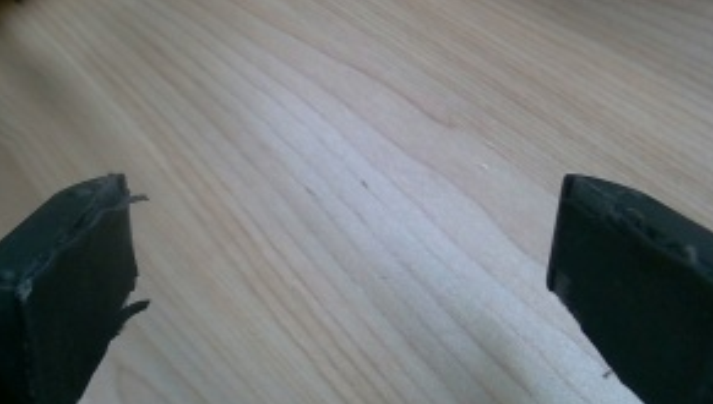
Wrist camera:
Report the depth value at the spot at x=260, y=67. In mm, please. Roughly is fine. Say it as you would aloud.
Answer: One hundred ninety-six millimetres
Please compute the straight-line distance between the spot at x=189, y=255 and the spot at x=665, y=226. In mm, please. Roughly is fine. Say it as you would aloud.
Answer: One hundred thirty-three millimetres
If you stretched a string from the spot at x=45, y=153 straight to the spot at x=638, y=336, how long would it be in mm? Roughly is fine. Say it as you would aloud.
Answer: One hundred ninety-eight millimetres
